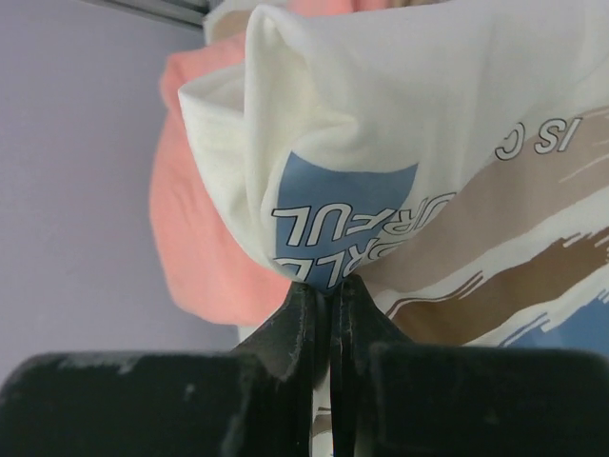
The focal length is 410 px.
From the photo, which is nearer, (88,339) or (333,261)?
(333,261)

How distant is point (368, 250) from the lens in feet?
0.384

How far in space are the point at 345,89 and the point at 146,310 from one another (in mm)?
462

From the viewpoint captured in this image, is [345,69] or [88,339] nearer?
[345,69]

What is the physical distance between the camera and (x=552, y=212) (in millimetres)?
181

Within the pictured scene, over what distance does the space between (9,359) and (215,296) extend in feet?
0.799

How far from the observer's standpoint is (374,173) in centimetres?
10.0

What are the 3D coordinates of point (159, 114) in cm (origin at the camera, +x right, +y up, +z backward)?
(-17.5, 13.8, -51.5)

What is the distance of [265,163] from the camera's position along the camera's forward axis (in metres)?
0.104

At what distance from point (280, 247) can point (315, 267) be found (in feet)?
0.041

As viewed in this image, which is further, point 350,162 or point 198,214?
point 198,214

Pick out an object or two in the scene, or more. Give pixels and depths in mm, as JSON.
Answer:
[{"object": "held shirt", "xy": [192, 237], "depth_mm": 325}]

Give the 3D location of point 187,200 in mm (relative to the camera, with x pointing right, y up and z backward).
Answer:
(-89, 22, -327)

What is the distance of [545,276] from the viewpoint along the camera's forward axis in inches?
7.15

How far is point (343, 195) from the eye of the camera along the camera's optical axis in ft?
0.331

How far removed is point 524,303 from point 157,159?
0.303 metres

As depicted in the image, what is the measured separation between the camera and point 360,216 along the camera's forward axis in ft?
0.350

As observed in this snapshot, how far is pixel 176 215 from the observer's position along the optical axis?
13.30 inches
